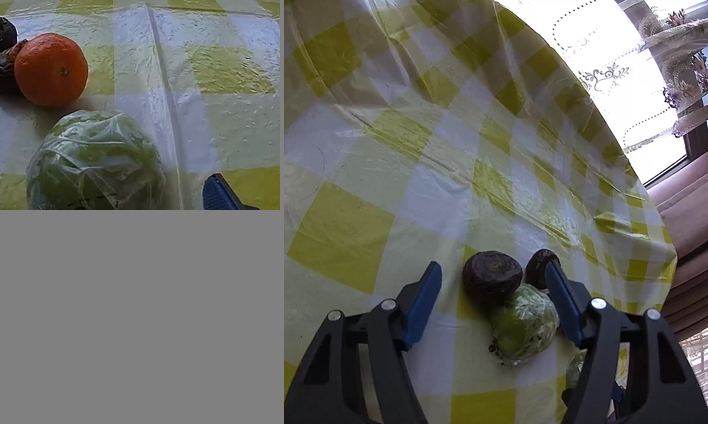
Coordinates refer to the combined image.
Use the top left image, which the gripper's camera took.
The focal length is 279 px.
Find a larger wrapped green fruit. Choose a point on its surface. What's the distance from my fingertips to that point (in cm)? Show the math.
Where the fingertips would meet: at (102, 182), depth ≈ 12.9 cm
Larger wrapped green fruit: at (95, 190), depth ≈ 9.4 cm
Forward = object depth − fingertip depth = 9.4 − 12.9 = -3.5 cm
Right of the fingertips ≈ -0.3 cm
Down from the fingertips ≈ -0.7 cm
Total distance = √(forward² + right² + down²) = √((-3.5)² + (-0.3)² + (-0.7)²) = 3.6 cm
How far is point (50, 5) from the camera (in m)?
0.278
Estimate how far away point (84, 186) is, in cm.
9.5
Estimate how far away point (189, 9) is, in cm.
25.3
